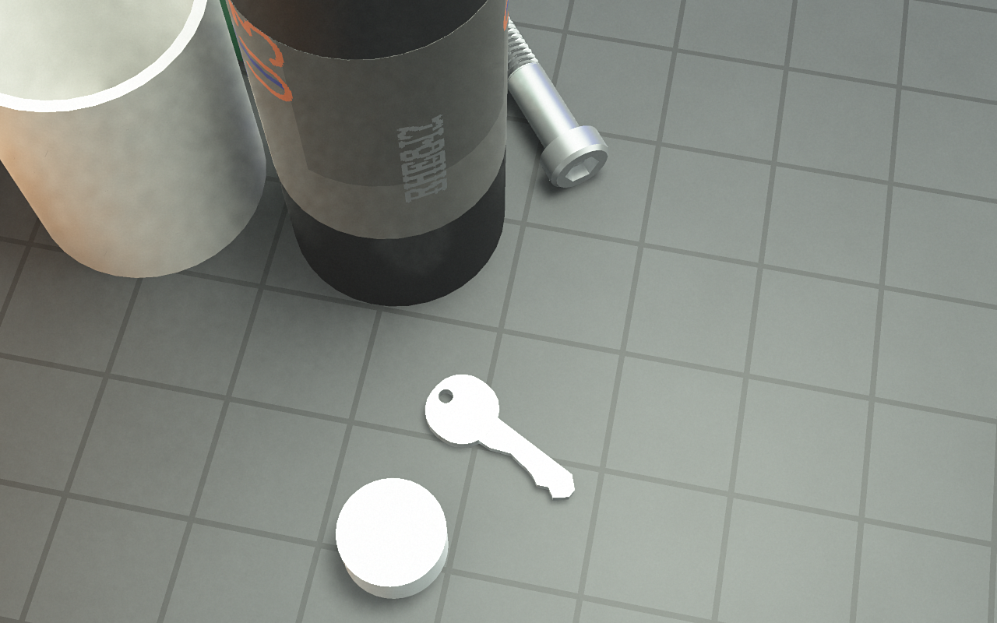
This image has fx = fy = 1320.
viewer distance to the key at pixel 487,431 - 0.342 m
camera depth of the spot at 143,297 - 0.361 m
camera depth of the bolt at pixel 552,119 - 0.368 m
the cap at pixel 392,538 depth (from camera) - 0.320 m
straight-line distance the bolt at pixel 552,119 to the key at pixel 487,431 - 0.090 m
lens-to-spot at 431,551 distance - 0.318 m
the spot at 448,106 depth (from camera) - 0.280 m
